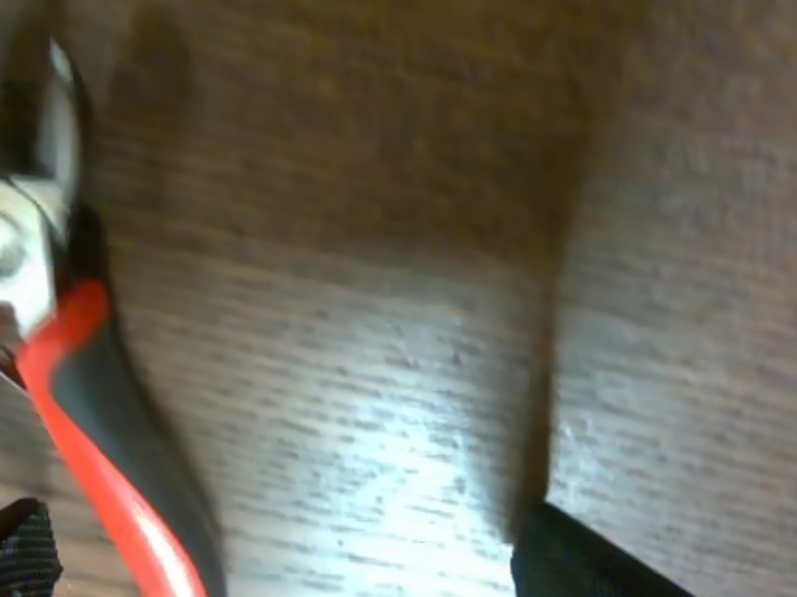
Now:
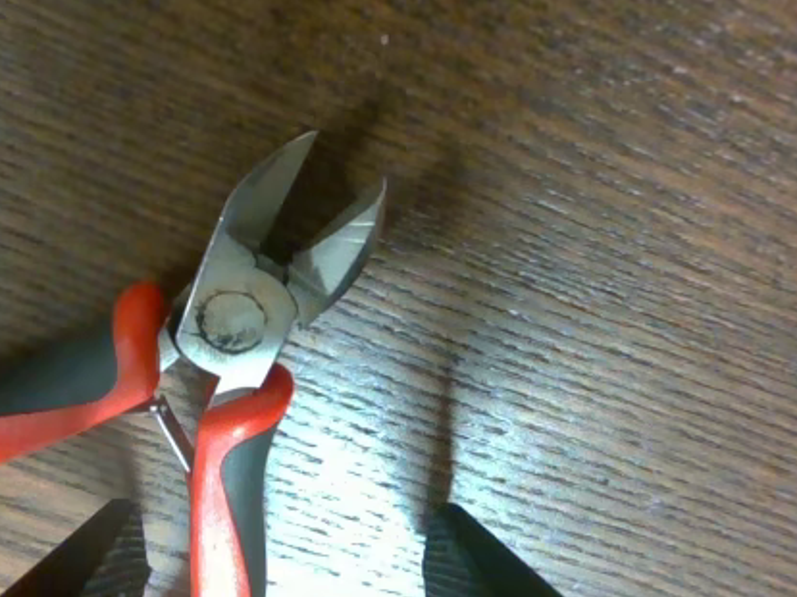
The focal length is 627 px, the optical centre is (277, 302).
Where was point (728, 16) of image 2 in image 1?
out of view
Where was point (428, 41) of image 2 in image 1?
out of view
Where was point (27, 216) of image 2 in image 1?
out of view
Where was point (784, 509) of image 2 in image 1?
[679, 370]
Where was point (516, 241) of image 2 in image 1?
[263, 85]
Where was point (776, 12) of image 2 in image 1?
out of view
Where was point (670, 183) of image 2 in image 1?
out of view
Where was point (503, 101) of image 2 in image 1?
out of view
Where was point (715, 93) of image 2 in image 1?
out of view
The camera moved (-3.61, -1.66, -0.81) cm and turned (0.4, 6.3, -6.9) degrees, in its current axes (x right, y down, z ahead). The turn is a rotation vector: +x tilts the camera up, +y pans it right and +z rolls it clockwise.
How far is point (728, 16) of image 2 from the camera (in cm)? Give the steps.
Same point in image 1: out of view, so can't triangulate
Depth by eye: about 6.5 cm
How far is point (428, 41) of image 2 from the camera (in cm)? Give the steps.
Same point in image 1: out of view, so can't triangulate
Depth by eye: about 6.8 cm
